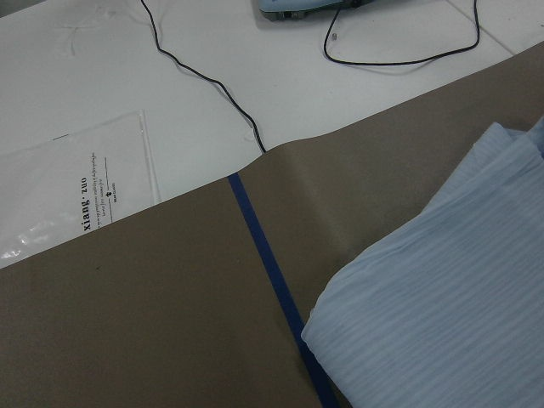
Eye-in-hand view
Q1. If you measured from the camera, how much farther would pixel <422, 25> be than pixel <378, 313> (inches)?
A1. 12.4 inches

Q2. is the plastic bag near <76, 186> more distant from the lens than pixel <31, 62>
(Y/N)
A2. N

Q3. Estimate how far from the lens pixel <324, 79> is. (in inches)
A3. 21.8 inches

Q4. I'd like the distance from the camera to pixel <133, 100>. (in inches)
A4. 23.4 inches

